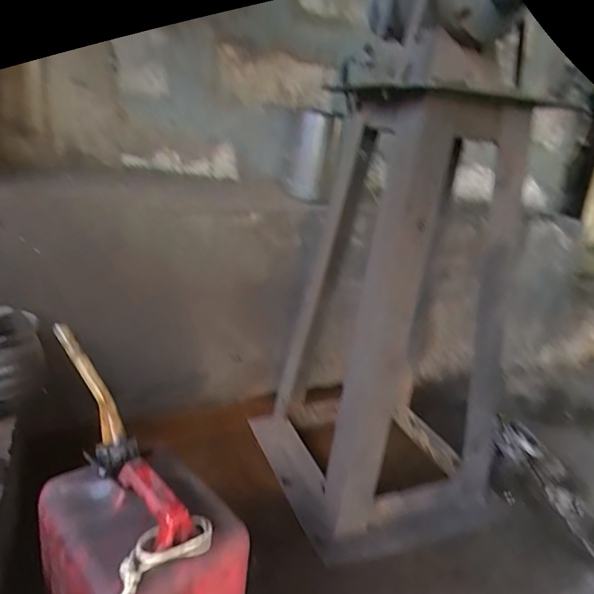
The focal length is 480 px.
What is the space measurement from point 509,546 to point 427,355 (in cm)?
59.8

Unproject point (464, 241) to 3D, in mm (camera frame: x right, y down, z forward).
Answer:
(446, -148, 1273)

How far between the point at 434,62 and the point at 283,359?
71.7 cm

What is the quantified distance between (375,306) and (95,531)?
0.52 metres

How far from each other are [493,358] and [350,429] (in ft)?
1.04

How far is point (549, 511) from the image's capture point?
1008 millimetres

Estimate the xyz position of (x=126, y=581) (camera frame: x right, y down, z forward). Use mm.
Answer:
(-178, 297, 499)

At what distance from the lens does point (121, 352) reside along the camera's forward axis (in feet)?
4.31

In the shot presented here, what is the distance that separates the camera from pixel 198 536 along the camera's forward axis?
1.801 feet

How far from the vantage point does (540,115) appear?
1498 millimetres

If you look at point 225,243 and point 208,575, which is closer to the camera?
point 208,575

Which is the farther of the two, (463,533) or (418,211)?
(463,533)

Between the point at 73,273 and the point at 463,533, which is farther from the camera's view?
the point at 73,273

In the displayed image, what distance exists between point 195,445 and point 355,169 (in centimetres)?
65.6

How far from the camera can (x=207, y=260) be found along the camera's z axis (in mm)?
1083

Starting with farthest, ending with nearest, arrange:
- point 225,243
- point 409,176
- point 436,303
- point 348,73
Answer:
point 436,303
point 225,243
point 348,73
point 409,176

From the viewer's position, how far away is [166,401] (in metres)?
1.12

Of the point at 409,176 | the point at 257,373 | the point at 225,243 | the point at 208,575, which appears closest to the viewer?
the point at 208,575

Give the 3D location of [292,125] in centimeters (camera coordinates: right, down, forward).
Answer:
(-1.2, -44.1, 122.7)

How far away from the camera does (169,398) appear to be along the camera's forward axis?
1113 millimetres

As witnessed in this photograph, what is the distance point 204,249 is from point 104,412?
48.6cm

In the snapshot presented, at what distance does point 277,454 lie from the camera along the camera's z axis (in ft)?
3.62

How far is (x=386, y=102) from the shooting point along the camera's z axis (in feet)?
2.38
